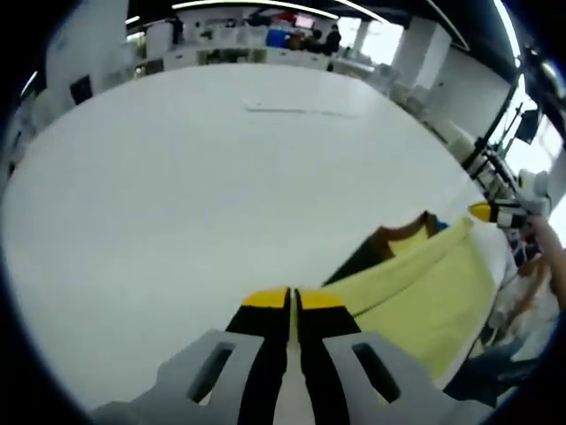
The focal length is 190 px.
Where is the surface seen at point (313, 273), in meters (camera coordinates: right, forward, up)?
(0.022, 0.171, -0.061)

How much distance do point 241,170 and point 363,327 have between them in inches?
8.90

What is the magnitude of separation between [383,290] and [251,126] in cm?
31.8

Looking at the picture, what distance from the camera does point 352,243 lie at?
199 millimetres

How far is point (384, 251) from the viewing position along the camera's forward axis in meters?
0.190

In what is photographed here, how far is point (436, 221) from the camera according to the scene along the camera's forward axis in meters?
0.240

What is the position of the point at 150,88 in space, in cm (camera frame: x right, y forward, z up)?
(-48.5, 41.2, 41.3)

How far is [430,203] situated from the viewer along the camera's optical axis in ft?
0.923

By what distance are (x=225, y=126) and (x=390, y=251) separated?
32.2cm

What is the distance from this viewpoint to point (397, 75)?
1.662 metres

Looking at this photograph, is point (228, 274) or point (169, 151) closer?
point (228, 274)

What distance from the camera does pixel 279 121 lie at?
0.336 metres

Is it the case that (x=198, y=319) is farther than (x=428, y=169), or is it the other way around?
(x=428, y=169)

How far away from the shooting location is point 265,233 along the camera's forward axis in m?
0.188

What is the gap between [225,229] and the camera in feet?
0.595

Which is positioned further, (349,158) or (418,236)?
(349,158)

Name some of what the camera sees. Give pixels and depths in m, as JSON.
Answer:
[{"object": "white table", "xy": [195, 195], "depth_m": 0.199}, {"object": "yellow garment", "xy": [424, 297], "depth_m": 0.161}, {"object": "thin pale strip", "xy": [301, 109], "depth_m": 0.391}]

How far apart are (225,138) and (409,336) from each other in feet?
1.192
